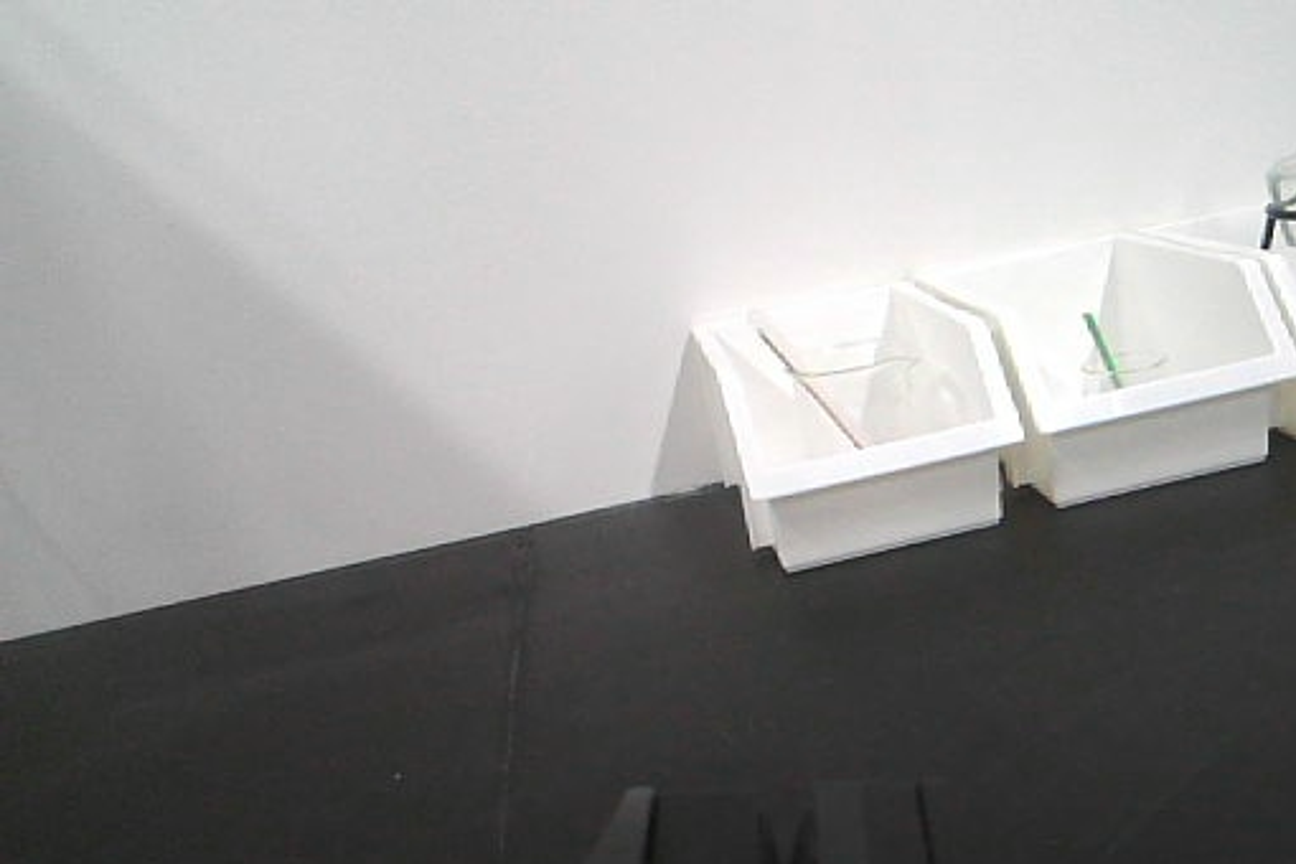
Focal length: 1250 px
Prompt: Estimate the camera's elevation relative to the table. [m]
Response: 0.255

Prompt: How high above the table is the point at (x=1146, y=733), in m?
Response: 0.000

